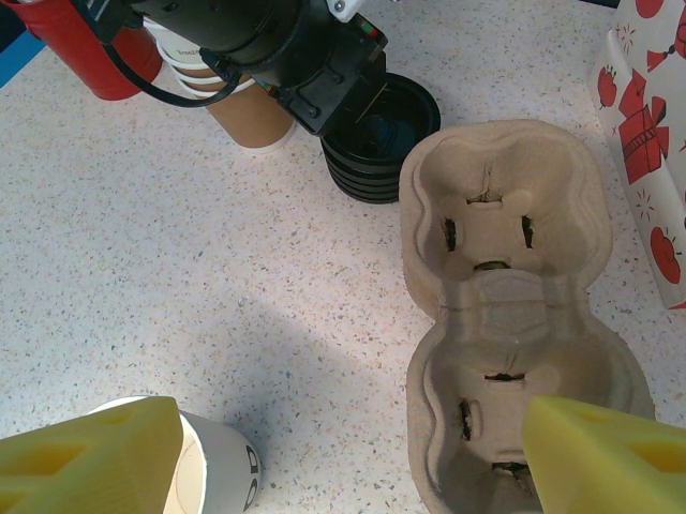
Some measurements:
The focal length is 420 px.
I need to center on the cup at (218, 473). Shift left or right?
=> left
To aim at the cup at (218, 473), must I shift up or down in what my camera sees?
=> down
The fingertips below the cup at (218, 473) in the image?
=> no
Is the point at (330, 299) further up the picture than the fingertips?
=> yes
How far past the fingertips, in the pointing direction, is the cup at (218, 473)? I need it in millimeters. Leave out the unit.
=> 70
